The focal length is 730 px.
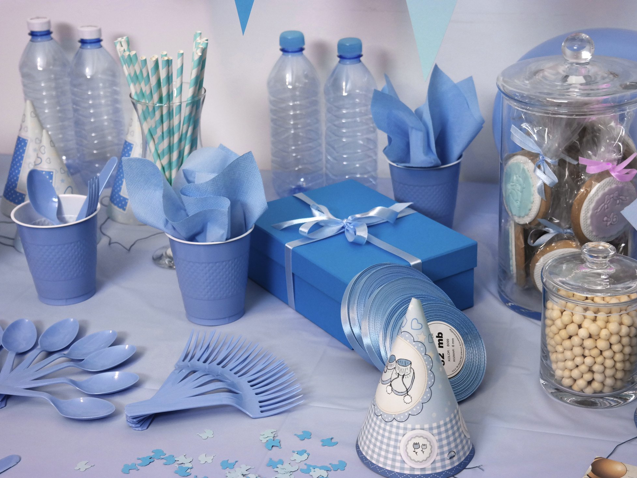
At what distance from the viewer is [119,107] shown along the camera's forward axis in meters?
1.44

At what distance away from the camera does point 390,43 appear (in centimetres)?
131

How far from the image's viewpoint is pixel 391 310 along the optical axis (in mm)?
772

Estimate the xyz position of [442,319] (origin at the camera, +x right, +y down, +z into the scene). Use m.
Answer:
(0.13, 0.09, 0.78)

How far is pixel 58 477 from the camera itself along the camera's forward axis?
0.69 m

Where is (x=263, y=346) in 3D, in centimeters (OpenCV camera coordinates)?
(-7, 13, 91)

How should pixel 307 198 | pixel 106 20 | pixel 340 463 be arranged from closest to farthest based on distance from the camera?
pixel 340 463 → pixel 307 198 → pixel 106 20

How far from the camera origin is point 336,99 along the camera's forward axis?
1323 millimetres

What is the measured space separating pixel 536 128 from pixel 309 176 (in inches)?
22.4

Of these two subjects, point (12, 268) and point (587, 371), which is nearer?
point (587, 371)

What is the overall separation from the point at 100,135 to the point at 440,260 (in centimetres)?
83

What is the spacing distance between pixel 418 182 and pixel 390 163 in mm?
57

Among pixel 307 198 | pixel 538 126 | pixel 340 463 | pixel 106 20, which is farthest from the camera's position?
pixel 106 20

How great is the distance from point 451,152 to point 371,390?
0.44 meters

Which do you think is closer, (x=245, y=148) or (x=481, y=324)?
(x=481, y=324)

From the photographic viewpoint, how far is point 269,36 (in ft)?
4.50

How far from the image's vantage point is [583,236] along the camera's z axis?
0.87m

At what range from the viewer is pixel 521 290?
3.13 ft

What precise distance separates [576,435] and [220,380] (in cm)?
38

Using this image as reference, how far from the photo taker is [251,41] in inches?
54.5

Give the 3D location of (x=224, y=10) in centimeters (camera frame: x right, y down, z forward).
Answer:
(-17, -43, 137)

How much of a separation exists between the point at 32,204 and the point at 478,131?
2.12 feet

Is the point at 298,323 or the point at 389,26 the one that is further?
the point at 389,26
